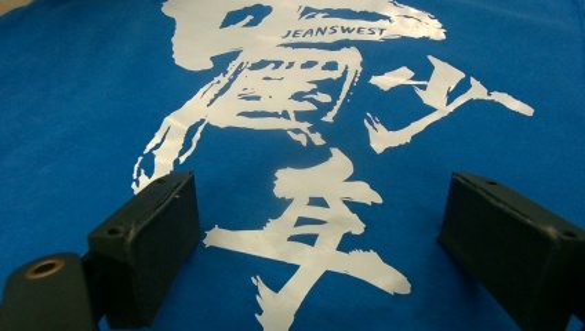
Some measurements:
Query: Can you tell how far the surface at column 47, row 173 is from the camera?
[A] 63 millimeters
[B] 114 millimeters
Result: B
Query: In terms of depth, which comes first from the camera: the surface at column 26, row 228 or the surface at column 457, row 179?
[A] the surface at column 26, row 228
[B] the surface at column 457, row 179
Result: B
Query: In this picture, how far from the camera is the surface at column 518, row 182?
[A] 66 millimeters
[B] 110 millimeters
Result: B
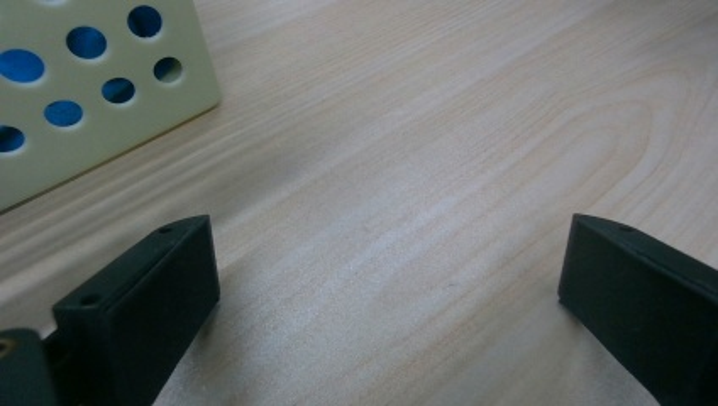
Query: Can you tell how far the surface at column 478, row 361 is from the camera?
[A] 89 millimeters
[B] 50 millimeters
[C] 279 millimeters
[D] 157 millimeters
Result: A
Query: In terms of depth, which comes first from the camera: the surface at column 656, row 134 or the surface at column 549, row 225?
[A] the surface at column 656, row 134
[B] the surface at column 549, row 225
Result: B
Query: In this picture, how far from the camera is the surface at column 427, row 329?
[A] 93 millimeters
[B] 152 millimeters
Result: A
